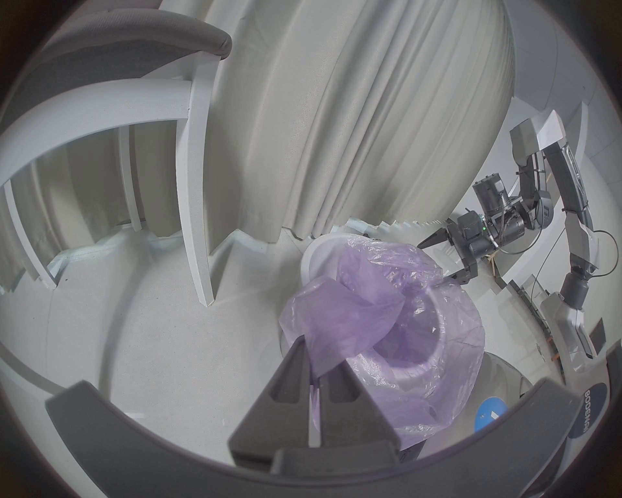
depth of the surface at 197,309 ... 323 mm
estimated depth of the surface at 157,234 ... 371 mm
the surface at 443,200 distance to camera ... 1353 mm
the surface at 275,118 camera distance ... 314 mm
